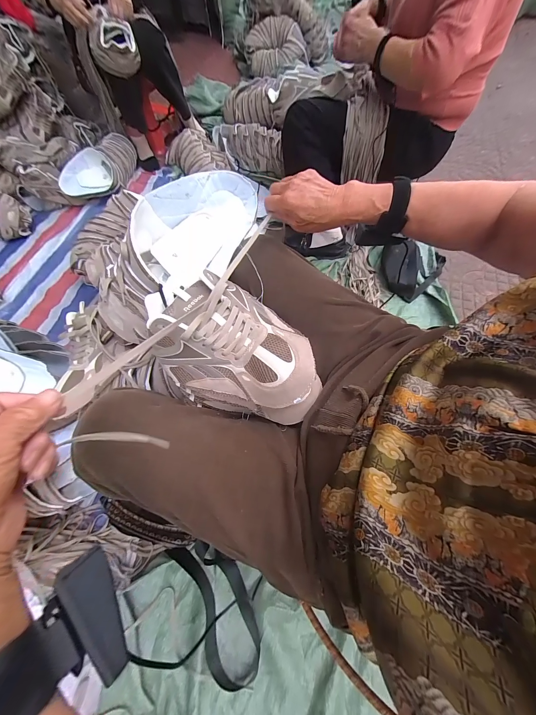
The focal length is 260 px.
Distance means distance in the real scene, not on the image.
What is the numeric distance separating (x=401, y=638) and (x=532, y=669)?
0.178 ft

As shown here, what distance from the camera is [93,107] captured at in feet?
4.455

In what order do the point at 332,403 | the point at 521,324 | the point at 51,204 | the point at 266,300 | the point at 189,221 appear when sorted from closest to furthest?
the point at 521,324, the point at 332,403, the point at 266,300, the point at 189,221, the point at 51,204

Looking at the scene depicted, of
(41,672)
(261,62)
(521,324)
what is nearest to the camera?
(41,672)

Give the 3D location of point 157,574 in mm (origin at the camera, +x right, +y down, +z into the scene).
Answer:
(-249, 490, 590)

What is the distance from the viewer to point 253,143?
1194 millimetres

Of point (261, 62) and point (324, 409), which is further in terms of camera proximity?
point (261, 62)

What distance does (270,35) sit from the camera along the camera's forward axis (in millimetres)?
1580

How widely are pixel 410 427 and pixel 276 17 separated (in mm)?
2492

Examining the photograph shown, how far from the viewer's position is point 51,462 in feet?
0.647

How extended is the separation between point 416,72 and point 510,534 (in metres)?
0.885

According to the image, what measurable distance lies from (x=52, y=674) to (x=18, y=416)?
0.149m

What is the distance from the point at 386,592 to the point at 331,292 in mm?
364

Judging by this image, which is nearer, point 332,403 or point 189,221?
point 332,403

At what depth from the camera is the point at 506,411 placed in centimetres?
17.5

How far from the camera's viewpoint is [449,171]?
129.8cm

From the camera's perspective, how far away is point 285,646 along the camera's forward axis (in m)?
0.527

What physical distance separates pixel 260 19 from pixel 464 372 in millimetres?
2457

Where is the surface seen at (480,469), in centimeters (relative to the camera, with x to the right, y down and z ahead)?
(13.5, 7.1, 16.6)

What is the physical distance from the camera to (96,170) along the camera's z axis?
3.843ft

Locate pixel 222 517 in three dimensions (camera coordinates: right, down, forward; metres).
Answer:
(-0.052, 0.182, 0.296)

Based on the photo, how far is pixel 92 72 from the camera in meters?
1.087

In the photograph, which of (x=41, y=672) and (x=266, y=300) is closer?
(x=41, y=672)
